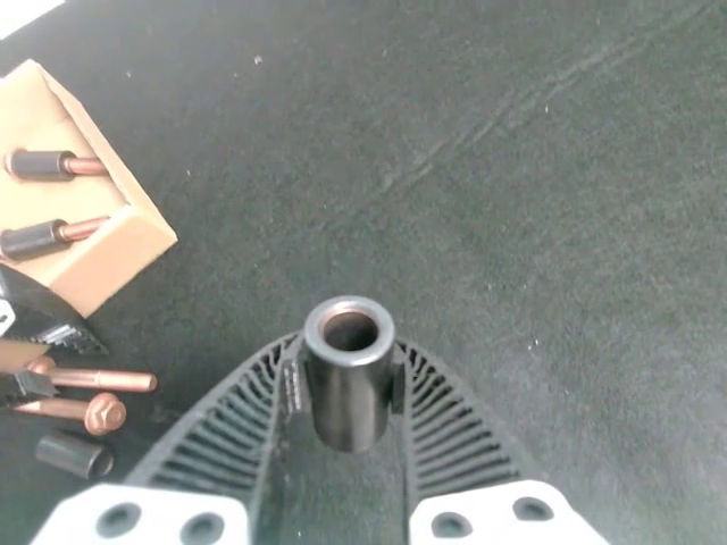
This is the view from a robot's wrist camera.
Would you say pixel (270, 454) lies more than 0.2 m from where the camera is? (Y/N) N.
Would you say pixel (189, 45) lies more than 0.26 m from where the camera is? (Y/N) Y.
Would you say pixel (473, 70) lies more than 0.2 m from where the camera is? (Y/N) Y.
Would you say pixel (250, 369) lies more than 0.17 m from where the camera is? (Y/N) N.
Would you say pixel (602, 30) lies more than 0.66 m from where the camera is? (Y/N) N.
